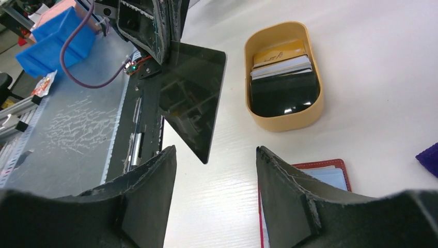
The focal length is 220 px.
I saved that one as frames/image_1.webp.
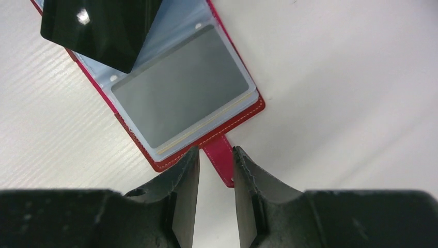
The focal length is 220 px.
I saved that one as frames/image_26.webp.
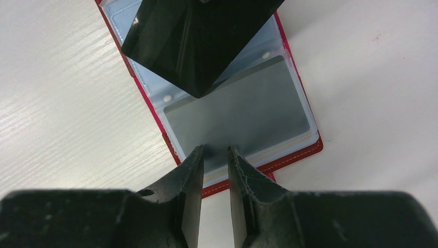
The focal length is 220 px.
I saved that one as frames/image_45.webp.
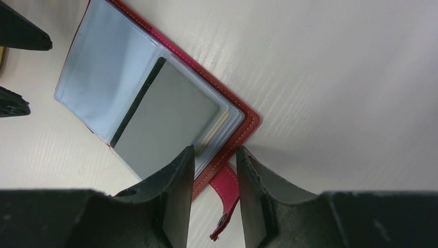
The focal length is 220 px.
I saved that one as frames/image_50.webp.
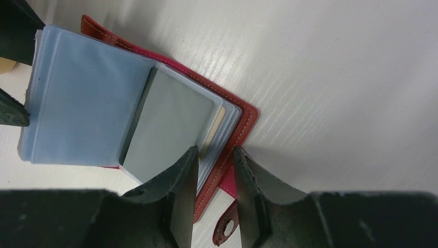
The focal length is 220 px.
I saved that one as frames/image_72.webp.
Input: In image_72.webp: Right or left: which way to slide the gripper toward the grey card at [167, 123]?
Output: Left
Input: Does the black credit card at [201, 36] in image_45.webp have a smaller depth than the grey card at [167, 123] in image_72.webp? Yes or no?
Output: Yes
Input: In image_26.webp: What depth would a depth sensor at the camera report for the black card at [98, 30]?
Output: ~13.4 cm
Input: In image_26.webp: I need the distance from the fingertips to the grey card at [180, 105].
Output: ~4.1 cm
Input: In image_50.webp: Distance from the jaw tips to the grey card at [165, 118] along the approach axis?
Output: ~2.0 cm
